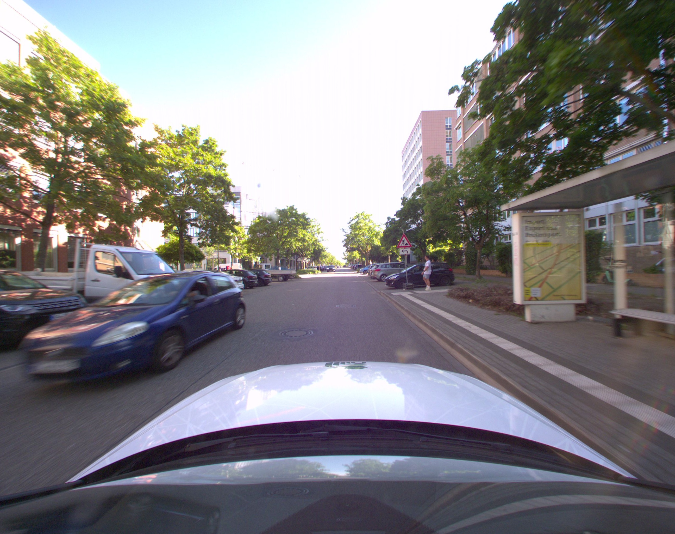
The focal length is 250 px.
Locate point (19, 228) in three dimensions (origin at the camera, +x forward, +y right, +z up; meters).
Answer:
(14.18, -18.11, 2.06)

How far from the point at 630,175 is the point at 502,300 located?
403 centimetres

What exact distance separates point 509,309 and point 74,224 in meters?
21.6

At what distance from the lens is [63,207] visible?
47.4ft

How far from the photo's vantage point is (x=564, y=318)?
524 centimetres

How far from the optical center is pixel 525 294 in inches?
206

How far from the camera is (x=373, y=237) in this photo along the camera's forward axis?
1836 inches

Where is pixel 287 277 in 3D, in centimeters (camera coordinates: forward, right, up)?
(2725, -587, -124)

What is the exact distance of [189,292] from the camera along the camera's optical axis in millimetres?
5258

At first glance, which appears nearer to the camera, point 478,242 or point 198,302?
point 198,302

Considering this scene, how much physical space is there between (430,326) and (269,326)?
3893mm

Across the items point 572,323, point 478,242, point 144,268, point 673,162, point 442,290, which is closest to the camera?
point 673,162

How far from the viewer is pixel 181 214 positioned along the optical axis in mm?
20882

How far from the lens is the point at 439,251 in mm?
37605

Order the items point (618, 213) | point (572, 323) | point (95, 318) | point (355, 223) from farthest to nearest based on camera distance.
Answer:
point (355, 223) → point (572, 323) → point (618, 213) → point (95, 318)

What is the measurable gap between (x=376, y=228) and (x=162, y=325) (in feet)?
167

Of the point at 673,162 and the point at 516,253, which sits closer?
the point at 673,162

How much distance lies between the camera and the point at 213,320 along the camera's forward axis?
16.8 ft

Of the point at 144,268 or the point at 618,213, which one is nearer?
the point at 618,213

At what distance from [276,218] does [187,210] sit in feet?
48.1

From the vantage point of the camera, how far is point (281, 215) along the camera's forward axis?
33946 mm

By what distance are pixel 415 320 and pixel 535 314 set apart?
253cm

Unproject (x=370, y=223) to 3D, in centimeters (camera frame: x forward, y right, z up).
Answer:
(5031, 558, 827)
